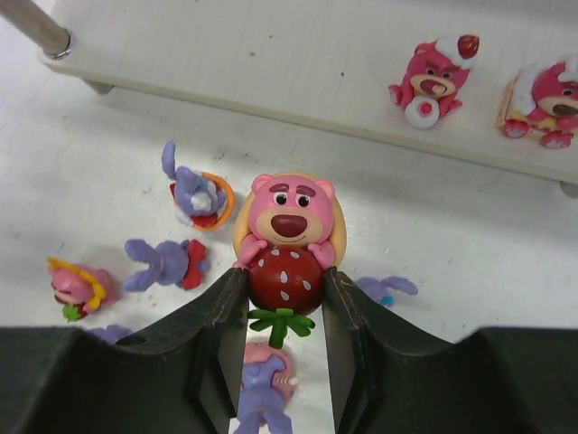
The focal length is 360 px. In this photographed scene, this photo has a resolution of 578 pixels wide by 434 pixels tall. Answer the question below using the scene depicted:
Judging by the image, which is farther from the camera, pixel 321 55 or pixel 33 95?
pixel 33 95

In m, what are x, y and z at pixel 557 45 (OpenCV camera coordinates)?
(0.195, -0.123, 0.254)

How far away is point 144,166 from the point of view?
0.35 metres

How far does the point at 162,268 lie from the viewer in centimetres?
27.1

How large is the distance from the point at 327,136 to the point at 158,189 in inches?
6.69

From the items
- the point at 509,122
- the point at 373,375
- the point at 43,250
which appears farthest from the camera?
the point at 43,250

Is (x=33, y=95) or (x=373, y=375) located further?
(x=33, y=95)

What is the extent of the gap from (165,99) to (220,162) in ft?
0.30

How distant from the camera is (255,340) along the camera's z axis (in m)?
0.31

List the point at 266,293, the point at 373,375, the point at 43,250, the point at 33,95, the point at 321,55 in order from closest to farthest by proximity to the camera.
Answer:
the point at 373,375, the point at 266,293, the point at 321,55, the point at 43,250, the point at 33,95

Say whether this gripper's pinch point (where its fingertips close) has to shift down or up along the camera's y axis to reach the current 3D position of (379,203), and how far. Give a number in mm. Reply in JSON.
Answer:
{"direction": "up", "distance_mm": 29}

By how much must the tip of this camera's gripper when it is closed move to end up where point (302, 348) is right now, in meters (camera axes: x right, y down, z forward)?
(0.016, 0.096, 0.157)

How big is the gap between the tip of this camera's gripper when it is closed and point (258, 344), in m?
0.17

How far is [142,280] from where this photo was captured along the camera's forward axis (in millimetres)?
250

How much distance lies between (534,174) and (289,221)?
0.696 feet

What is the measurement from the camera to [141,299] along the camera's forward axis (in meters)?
0.33

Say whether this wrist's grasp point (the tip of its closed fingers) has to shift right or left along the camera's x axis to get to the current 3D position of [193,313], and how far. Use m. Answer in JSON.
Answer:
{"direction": "left", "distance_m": 0.021}

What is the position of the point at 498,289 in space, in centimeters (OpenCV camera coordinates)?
(17.6, 6.2, 29.4)

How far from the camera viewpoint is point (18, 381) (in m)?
0.03

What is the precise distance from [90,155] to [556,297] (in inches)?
17.54

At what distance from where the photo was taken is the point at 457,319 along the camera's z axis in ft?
0.97

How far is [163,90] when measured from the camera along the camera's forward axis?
29.4 centimetres

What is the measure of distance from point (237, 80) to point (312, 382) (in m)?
0.26

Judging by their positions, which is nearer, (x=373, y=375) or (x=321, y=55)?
(x=373, y=375)

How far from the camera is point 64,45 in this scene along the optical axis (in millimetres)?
299

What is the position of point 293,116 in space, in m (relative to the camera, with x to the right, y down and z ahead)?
(0.005, -0.077, 0.274)
